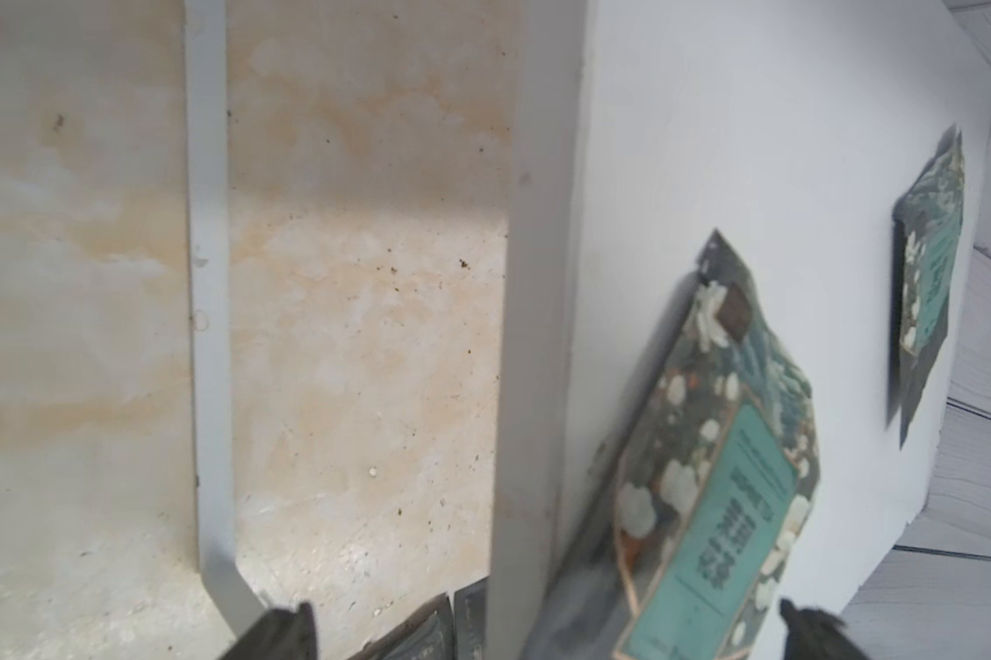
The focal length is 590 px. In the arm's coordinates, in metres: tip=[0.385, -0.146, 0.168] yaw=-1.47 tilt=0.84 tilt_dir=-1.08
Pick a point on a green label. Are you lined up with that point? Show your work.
Green label: at (753, 499)
Going straight down, the gripper lands at: (526, 626)
Gap right in the picture ≈ 0.041 m
Gap up in the picture ≈ 0.012 m
Picture right, in the arm's axes = (cos(yaw), sin(yaw)) = (cos(-1.47), sin(-1.47)) = (0.101, -0.995)
Picture up, in the arm's axes = (-sin(yaw), cos(yaw)) = (0.995, 0.101)
Move = gap right * picture right + gap up * picture up = 0.041 * (0.101, -0.995) + 0.012 * (0.995, 0.101) = (0.016, -0.040) m
Target = tip + move = (0.385, -0.146) + (0.016, -0.040) = (0.401, -0.186) m
Length of the move = sqrt(0.016^2 + (-0.040)^2) = 0.043 m
Lined up (within 0.02 m)? 0.043 >= 0.02, so no
